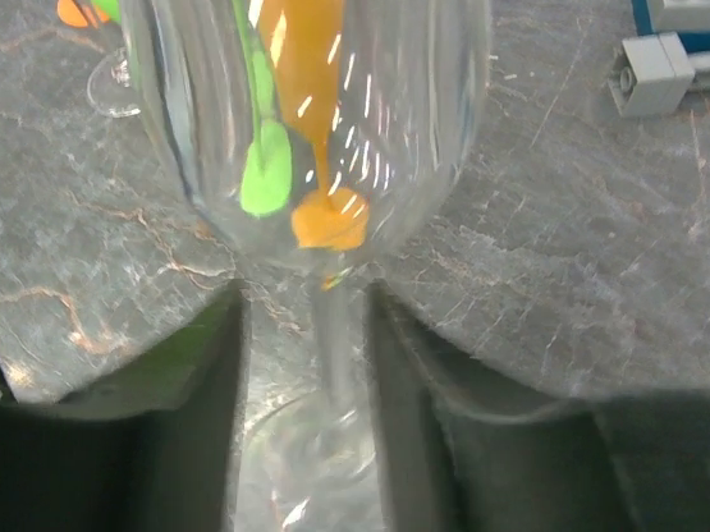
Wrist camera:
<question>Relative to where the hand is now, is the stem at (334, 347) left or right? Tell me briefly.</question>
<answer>For the stem at (334, 347), it's right.</answer>
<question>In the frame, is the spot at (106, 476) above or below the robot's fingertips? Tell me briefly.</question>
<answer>The spot at (106, 476) appears below the robot's fingertips in the frame.</answer>
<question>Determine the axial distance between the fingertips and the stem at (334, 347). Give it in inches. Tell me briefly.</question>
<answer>1.9 in or so.</answer>
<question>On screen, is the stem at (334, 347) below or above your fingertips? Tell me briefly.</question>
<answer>In the picture, the stem at (334, 347) is below the fingertips.</answer>
